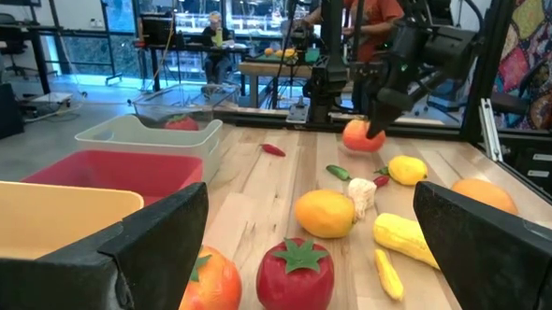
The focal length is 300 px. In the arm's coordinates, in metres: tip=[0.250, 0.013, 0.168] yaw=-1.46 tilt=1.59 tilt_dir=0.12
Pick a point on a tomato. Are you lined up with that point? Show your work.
Tomato: pixel (296, 271)
Going straight down, the gripper lands: below the image
Error right in the image ≈ 0.005 m
Error up in the image ≈ 0.095 m
Image right, in the arm's axes = (cos(yaw), sin(yaw)) = (cos(-1.46), sin(-1.46)) = (0.111, -0.994)
Image up, in the arm's axes = (-sin(yaw), cos(yaw)) = (0.994, 0.111)
Move = error right × image right + error up × image up = 0.005 × (0.111, -0.994) + 0.095 × (0.994, 0.111) = (0.095, 0.006) m
Goal = tip + move = (0.250, 0.013) + (0.095, 0.006) = (0.345, 0.019) m
Distance to move = √(0.095² + 0.006²) = 0.095 m
Lined up (within 0.02 m)? 0.095 ≥ 0.02, so no
